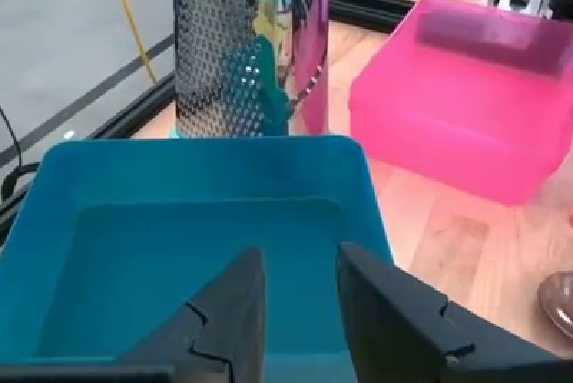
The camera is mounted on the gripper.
1. Checking: how far is the blue tray @ (208, 246) from my camera right now?
(1) 1.292 m (2) 0.383 m (3) 0.208 m (4) 0.703 m
2
2. What lateral offset do the fingertips have to make up to be aligned with the blue tray @ (208, 246)?
(1) right: 0.048 m (2) left: 0.048 m
2
